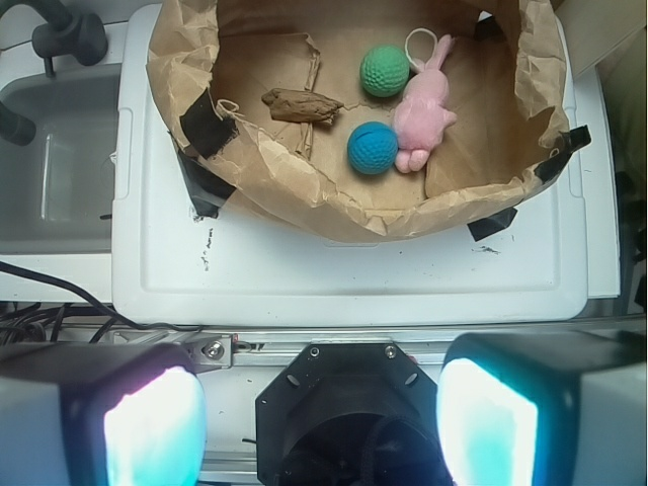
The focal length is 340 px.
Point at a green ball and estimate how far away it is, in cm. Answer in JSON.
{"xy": [385, 71], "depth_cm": 26.2}
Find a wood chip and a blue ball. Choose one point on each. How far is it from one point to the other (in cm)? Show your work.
Wood chip: at (301, 106), depth ≈ 27.8 cm
Blue ball: at (372, 149), depth ≈ 25.7 cm
Offset across the image ≈ 6.9 cm
Depth offset = 27.8 - 25.7 = 2.1 cm
Total distance = √(offset across the image² + depth offset²) = √(6.9² + 2.1²) = 7.2 cm
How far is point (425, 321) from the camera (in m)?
0.28
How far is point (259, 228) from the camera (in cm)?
29.0
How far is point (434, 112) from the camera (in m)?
0.25
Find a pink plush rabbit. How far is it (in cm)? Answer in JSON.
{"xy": [425, 110], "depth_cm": 25.0}
